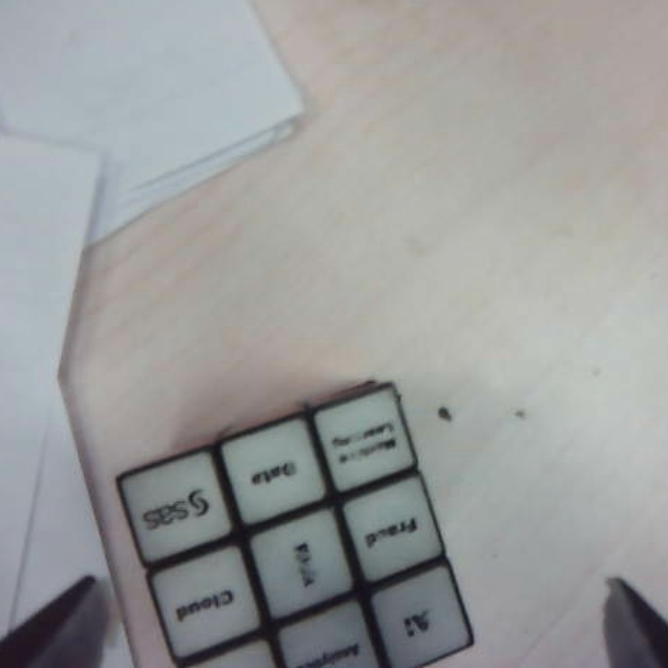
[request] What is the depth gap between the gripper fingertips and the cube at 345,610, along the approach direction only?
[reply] Approx. 2.1 centimetres.
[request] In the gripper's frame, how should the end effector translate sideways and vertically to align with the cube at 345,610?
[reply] Left 0.5 centimetres and down 3.3 centimetres.
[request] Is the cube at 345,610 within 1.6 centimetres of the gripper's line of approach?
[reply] No.
